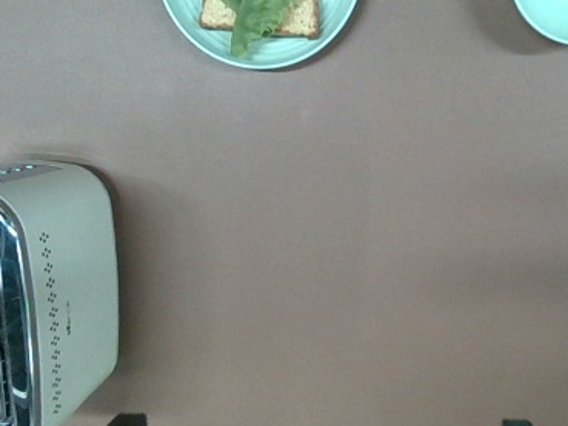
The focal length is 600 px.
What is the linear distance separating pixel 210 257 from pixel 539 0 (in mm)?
423

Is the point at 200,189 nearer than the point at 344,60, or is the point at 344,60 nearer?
the point at 344,60

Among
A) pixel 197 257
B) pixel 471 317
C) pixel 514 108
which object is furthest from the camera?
pixel 197 257

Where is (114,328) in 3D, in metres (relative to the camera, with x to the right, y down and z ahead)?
(-0.179, 0.124, 0.664)

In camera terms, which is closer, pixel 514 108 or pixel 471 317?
pixel 514 108

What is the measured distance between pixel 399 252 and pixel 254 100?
21.8 cm

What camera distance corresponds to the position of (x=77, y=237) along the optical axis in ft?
1.899

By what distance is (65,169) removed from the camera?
2.018 feet

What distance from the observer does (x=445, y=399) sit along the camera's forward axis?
646 mm

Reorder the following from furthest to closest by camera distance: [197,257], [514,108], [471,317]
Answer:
[197,257], [471,317], [514,108]

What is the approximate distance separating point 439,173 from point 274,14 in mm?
223

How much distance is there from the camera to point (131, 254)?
2.217 ft

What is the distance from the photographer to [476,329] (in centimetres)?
62.6

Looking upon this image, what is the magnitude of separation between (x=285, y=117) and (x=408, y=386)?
32.4cm

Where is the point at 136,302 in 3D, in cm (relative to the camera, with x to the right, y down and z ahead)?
(-16.2, 10.0, 68.6)

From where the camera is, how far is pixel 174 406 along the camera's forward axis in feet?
2.309

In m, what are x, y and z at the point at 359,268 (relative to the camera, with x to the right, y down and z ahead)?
(0.082, 0.060, 0.635)

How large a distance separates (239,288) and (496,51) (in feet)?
1.197

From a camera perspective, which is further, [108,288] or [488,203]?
[108,288]

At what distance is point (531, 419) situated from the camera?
634 millimetres

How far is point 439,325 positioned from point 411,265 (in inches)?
2.94

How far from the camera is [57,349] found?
1.797 feet

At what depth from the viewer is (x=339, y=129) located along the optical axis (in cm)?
61.1
